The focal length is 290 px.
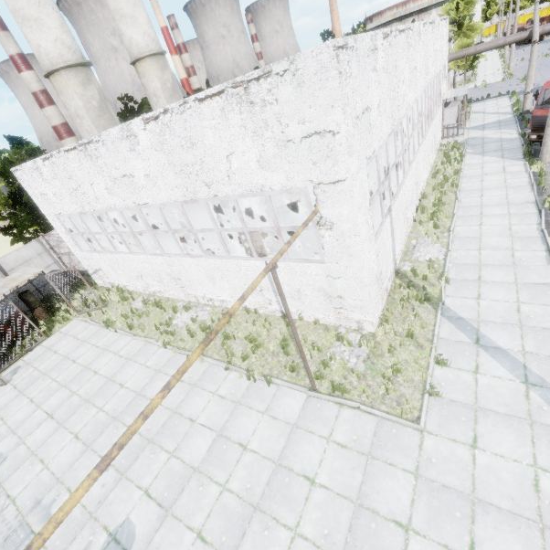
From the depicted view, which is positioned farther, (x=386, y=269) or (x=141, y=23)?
(x=141, y=23)

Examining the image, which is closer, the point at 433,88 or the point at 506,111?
the point at 433,88

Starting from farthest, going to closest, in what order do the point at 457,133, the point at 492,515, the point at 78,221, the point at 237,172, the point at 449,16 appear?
the point at 449,16, the point at 457,133, the point at 78,221, the point at 237,172, the point at 492,515

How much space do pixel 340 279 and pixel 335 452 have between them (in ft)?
15.3

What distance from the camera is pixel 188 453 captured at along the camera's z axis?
817cm

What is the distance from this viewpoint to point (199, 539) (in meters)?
6.49

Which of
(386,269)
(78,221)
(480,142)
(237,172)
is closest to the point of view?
(237,172)

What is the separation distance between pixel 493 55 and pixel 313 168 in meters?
74.2

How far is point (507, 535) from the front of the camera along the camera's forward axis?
5.26 m

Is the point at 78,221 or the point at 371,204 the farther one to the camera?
the point at 78,221

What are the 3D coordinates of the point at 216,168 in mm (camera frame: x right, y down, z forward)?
(-1786, -3222, 8806)

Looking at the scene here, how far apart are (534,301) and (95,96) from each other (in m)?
25.7

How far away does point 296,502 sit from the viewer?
258 inches

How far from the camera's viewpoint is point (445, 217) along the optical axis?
1423 centimetres

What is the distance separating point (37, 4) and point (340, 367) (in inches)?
996

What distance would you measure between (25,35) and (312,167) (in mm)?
22118

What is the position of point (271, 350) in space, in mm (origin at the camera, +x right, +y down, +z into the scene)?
(-118, 2688, 10455)

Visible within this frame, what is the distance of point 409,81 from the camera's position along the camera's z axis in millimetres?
11933

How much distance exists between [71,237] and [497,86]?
45.6 metres

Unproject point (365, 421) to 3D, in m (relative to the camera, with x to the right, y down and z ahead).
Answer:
(2.33, 3.76, 7.54)

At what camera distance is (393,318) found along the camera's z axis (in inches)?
396

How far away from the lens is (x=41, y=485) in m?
8.67

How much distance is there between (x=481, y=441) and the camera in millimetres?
6502
